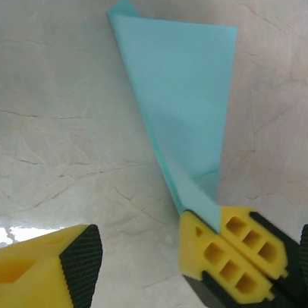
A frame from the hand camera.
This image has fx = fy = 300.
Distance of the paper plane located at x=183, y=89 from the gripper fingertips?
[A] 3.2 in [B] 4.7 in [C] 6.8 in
[B] 4.7 in

